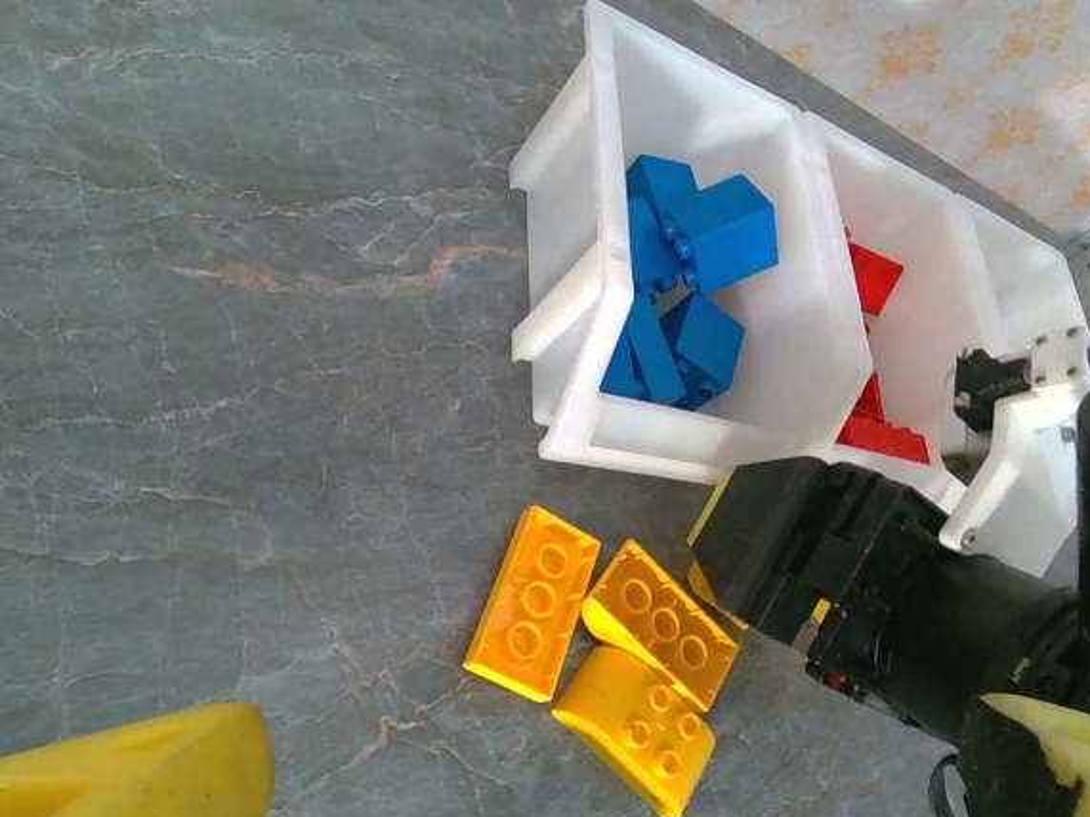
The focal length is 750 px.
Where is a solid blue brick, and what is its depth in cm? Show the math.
Pixel: (718, 228)
Opposite edges: (675, 252), (774, 211)
Size in the image = √((774 − 675)² + (252 − 211)²) = 107 px
Real size ≈ 4.5 cm
Distance = focal length × real size / size in the image = 750 × 4.5 / 107 = 31.5 cm
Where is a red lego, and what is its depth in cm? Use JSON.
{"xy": [875, 272], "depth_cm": 42.2}
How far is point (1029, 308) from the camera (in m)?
0.49
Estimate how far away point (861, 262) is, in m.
0.42
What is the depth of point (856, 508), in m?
0.23
